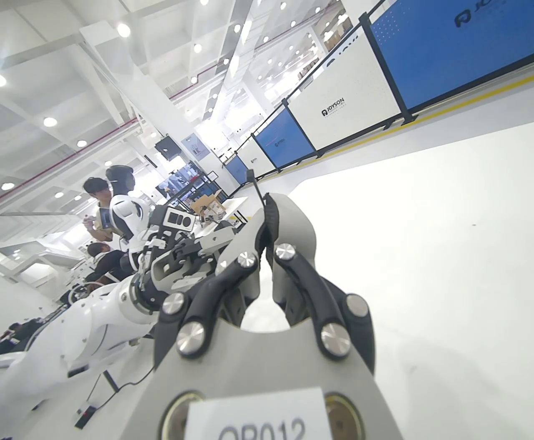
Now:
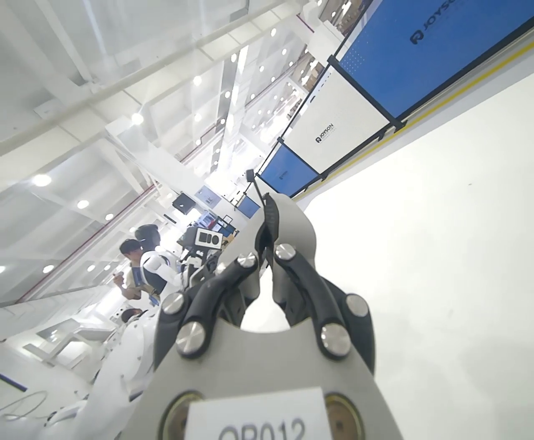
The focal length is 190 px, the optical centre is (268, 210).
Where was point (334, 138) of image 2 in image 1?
[341, 115]
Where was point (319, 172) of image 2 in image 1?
[316, 149]
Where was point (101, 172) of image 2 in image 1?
[73, 88]
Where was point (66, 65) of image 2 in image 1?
out of view
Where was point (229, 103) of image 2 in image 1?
[237, 41]
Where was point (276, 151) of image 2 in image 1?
[278, 114]
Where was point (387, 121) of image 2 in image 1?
[398, 111]
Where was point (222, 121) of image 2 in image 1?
[226, 61]
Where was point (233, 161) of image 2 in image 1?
[230, 113]
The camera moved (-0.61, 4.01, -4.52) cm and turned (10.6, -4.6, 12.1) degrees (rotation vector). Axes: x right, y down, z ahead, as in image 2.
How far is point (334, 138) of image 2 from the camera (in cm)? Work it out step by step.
Same point in image 1: (341, 115)
Lens distortion: small
Without the rotation = (341, 115) rotated by (-10.6, 4.6, -12.1) degrees = (335, 140)
Parallax in y = 140 − 138 = 2 px, too small to triangulate
Depth ≈ 253.2 cm
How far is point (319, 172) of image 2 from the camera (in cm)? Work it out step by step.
Same point in image 1: (316, 149)
Lens distortion: small
Without the rotation = (316, 149) rotated by (-10.6, 4.6, -12.1) degrees = (320, 175)
Parallax in y = 175 − 172 = 3 px, too small to triangulate
Depth ≈ 302.8 cm
